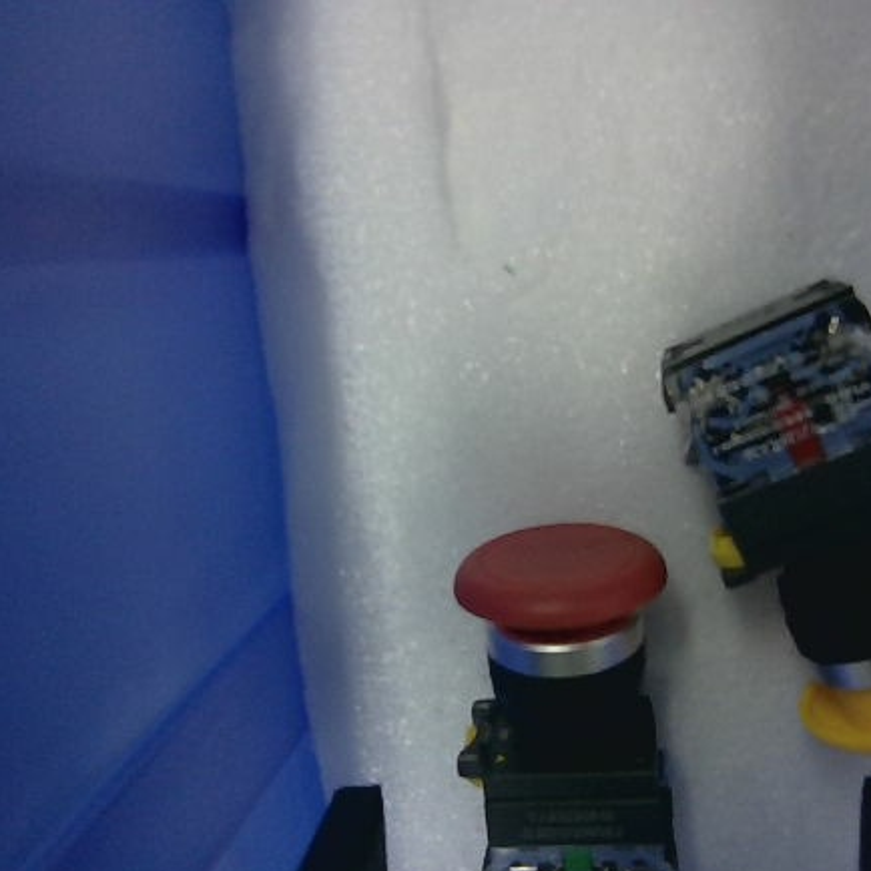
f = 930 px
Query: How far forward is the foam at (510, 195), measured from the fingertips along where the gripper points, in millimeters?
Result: About 47mm.
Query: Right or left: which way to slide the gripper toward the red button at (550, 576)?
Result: Left.
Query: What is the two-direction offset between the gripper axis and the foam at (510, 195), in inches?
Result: Left 0.8in, up 4.5in.
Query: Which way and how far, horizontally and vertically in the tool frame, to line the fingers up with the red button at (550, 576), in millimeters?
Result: Left 12mm, up 37mm.
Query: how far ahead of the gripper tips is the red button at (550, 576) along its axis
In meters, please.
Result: About 0.027m.
